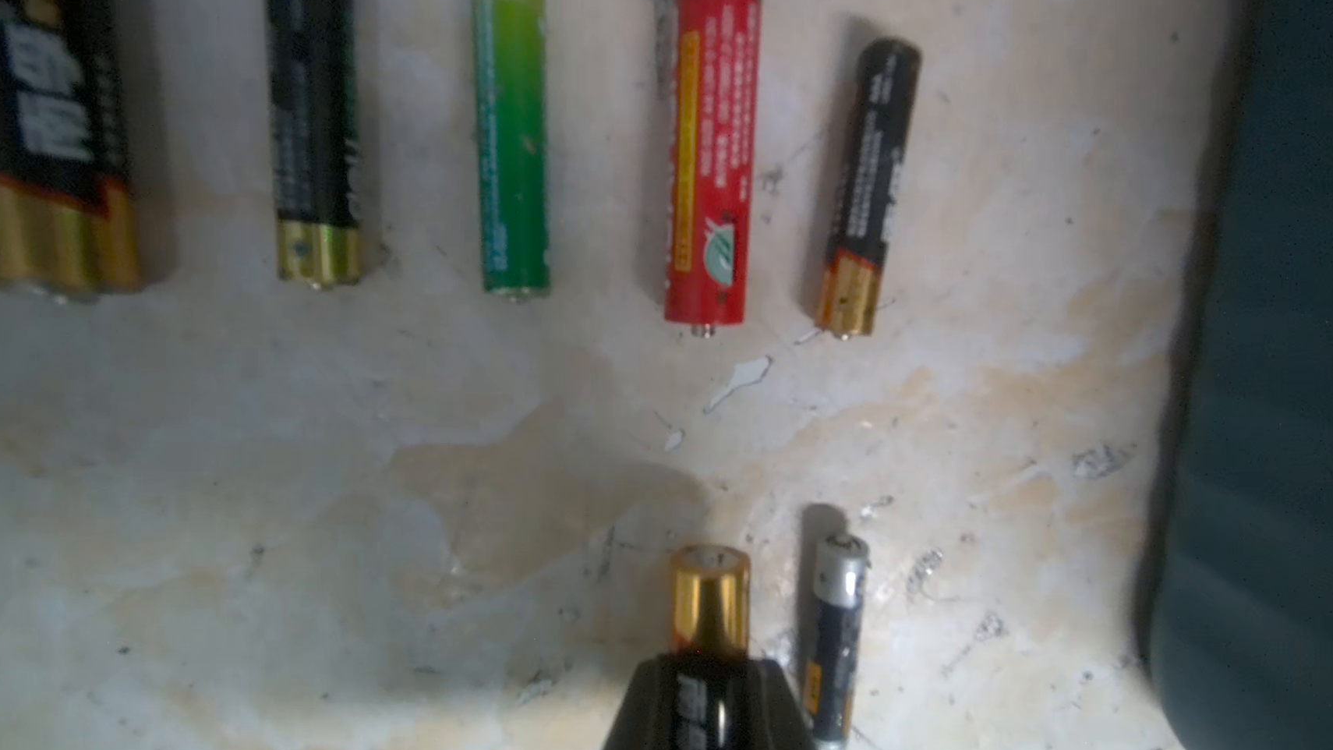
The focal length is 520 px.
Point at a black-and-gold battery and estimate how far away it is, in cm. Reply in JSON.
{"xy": [708, 599], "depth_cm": 8.2}
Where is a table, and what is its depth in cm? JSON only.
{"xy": [316, 567], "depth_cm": 9.3}
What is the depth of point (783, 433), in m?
0.100
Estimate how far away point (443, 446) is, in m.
0.092
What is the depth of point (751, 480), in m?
0.101
